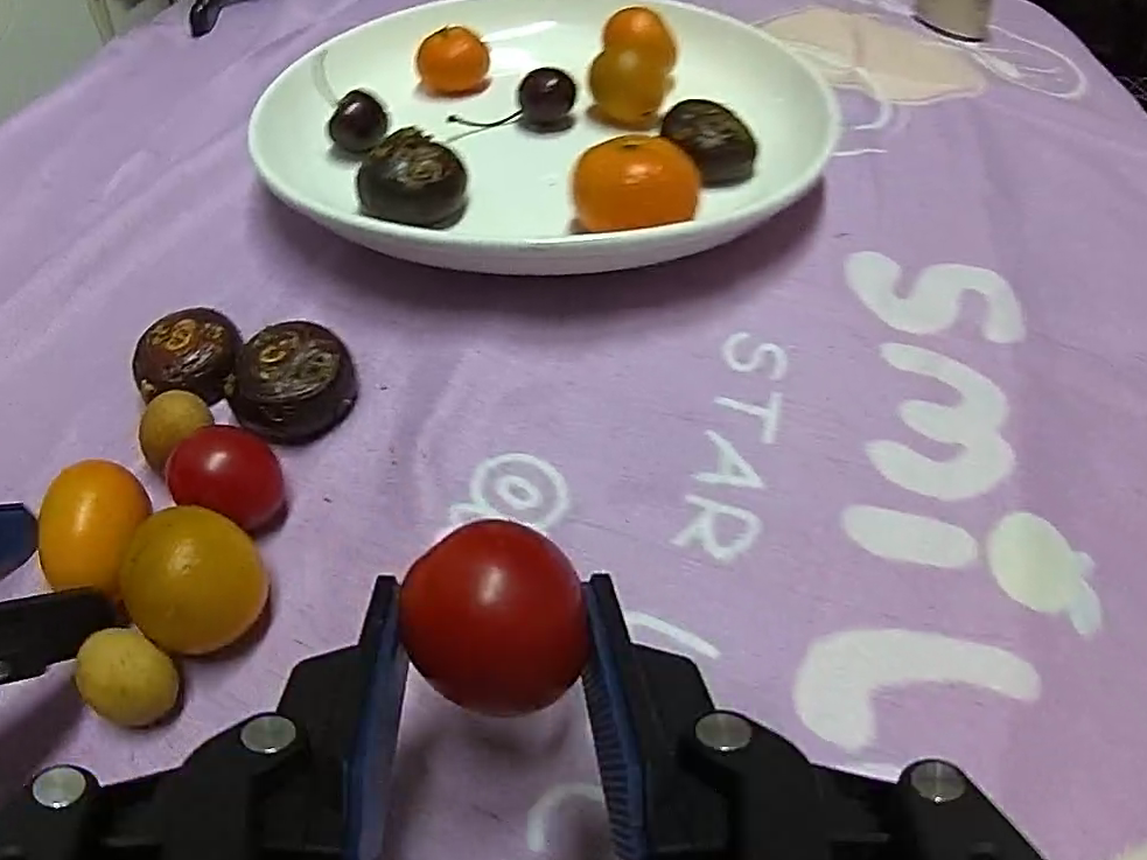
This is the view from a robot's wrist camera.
Query: I'd like to know which is nearer the camera: the red tomato @ <496, 616> or the lilac cloth @ <742, 401>.
Result: The red tomato
Query: Can the hand, opened 6cm, get around the red tomato @ <496, 616>?
Result: Yep
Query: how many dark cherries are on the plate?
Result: two cherries
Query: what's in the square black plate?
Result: the plate is actually white and rounded, and it has assorted fruit on it
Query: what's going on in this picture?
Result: a gripper is holding a round red fruit that looks like a tomato over a purple cloth, with more small fruits lying on the left and a white plate of fruit behind.
